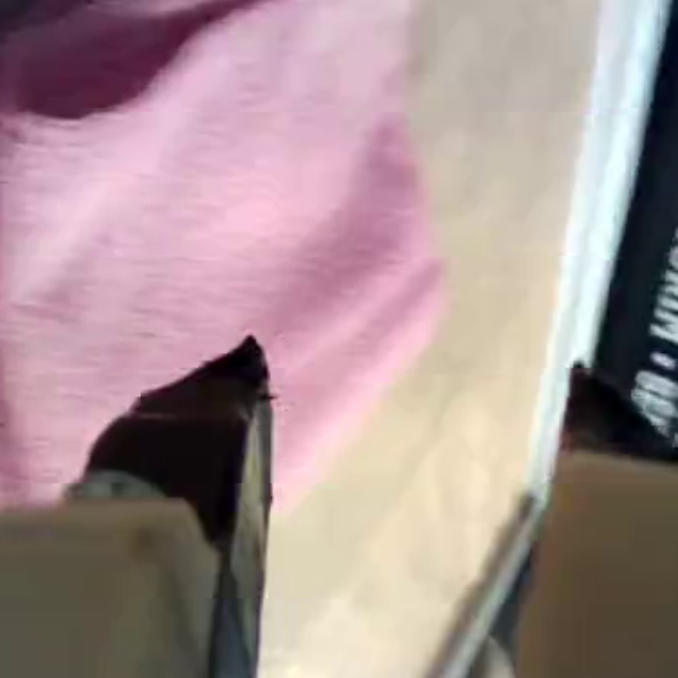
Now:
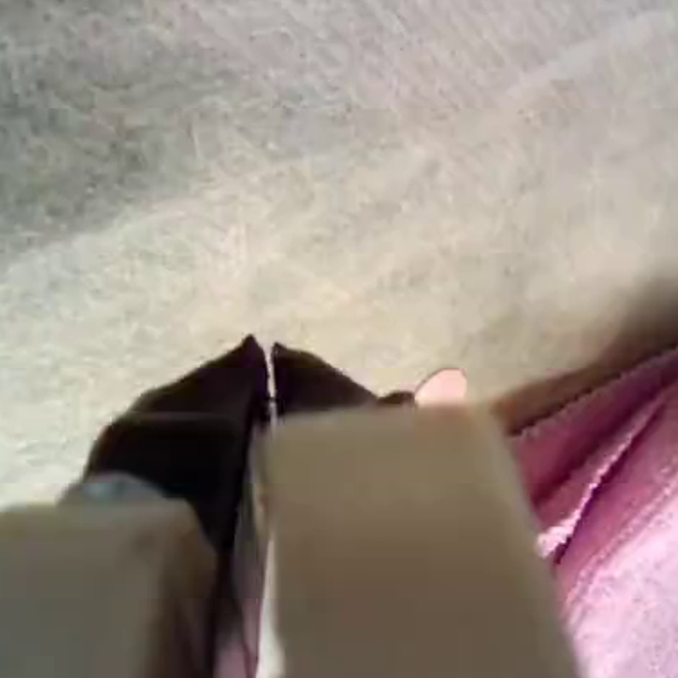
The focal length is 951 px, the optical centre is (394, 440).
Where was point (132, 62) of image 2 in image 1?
out of view
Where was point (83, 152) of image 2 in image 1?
out of view
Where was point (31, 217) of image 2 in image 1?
out of view
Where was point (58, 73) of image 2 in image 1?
out of view
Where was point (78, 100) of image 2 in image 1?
out of view
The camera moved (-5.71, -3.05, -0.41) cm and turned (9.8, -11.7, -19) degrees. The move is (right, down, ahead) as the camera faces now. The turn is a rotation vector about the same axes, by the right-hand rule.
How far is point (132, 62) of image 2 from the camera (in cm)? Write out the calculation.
Same point in image 1: out of view, so can't triangulate
Estimated depth ≈ 7.4 cm
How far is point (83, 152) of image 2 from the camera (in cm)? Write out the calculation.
Same point in image 1: out of view, so can't triangulate
Estimated depth ≈ 7.7 cm
